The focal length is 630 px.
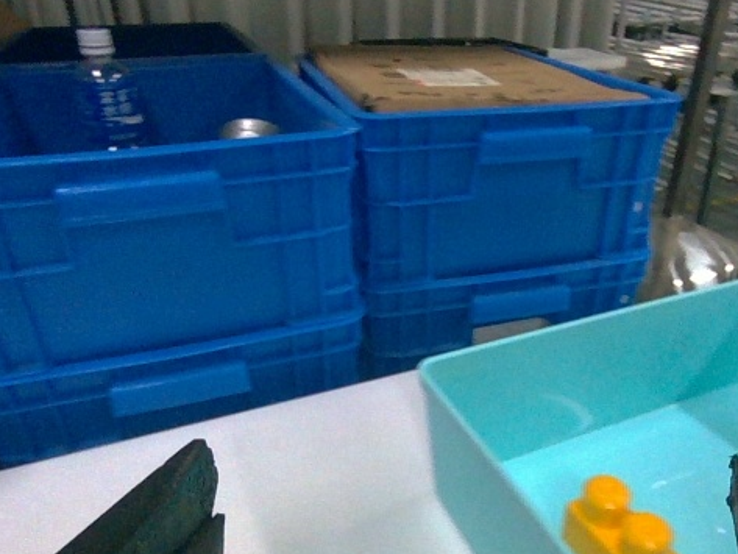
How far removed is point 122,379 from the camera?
0.497m

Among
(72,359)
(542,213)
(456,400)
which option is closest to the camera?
(456,400)

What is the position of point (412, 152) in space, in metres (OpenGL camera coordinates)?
(0.037, 0.103, -0.534)

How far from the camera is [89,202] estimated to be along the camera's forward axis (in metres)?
0.428

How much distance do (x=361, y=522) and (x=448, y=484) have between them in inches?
2.52

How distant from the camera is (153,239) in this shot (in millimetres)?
464

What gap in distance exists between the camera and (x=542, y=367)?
0.412 metres

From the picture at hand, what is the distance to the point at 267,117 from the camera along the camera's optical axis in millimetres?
833

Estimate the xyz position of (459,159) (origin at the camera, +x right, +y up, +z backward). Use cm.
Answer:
(7.8, 10.0, -54.7)

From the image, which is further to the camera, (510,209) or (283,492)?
(510,209)

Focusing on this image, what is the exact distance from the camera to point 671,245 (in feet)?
4.634

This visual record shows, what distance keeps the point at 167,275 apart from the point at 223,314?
0.053m

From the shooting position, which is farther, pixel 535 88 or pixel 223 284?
pixel 535 88

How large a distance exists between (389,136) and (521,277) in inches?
7.49

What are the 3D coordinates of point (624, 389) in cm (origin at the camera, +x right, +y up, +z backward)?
(18.9, -8.4, -45.1)

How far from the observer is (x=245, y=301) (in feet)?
1.659

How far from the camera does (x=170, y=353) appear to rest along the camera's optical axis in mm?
498

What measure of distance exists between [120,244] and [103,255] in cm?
1.4

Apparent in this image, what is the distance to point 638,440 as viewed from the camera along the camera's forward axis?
442 millimetres

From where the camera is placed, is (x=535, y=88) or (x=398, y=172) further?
(x=535, y=88)

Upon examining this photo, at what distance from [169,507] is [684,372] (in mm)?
472

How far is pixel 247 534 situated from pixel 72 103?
579 millimetres

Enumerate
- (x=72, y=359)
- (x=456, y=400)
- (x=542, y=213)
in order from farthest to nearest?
1. (x=542, y=213)
2. (x=72, y=359)
3. (x=456, y=400)
